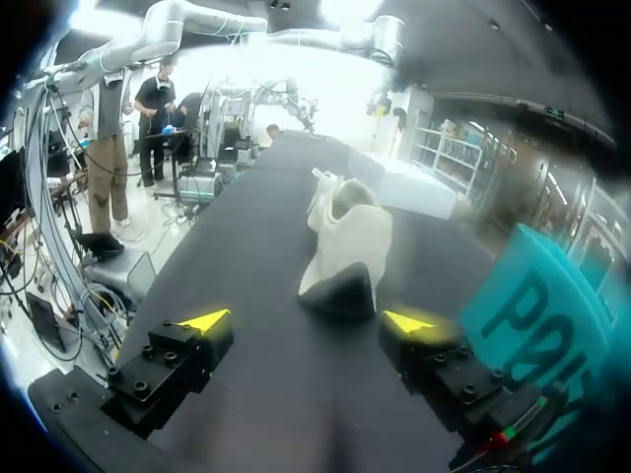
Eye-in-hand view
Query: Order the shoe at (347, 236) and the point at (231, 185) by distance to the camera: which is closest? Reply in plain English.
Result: The shoe at (347, 236), by the look of it.
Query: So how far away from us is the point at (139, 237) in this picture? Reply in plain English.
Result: About 4.4 feet from the camera.
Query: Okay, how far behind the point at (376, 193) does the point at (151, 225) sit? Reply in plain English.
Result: That's about 3.2 feet.
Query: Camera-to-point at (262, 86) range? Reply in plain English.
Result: The depth is 4.5 feet.
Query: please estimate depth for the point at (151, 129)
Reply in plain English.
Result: Depth: 4.8 feet.
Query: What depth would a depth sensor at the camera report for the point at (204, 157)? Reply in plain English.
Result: It's 5.9 feet away.
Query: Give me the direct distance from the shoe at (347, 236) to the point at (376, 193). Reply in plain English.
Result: About 1.3 feet.
